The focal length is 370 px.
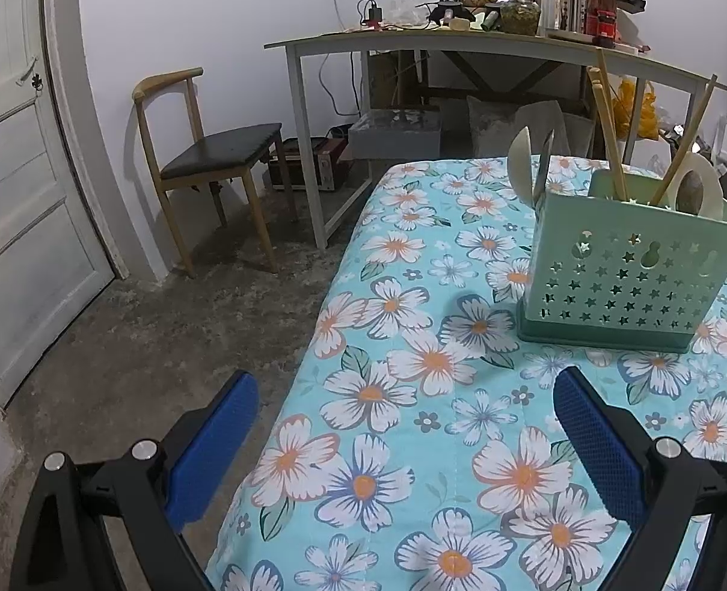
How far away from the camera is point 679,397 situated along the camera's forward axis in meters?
0.215

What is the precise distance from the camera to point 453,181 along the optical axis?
53.1 centimetres

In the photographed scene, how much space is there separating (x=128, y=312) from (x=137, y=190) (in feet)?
1.419

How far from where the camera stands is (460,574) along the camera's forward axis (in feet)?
0.542

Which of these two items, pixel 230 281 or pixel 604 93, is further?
pixel 230 281

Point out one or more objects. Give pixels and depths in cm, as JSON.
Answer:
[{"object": "green caddy", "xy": [634, 274], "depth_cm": 22.8}]

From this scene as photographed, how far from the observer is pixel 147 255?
3.946 ft

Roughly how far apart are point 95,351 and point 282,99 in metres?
1.452

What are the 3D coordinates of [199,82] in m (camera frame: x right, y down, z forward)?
(-0.673, -0.812, 1.172)

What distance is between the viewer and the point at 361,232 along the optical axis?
45.3 cm

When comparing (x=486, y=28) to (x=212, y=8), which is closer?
(x=486, y=28)

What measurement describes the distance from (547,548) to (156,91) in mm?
1475

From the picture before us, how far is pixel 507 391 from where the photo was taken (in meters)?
0.260

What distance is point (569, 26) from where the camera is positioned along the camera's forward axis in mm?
832

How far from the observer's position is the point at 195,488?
0.074 m

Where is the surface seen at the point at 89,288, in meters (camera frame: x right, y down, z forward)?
(-1.133, -0.004, 1.214)

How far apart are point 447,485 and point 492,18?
1.316 meters

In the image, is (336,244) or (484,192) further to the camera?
(336,244)
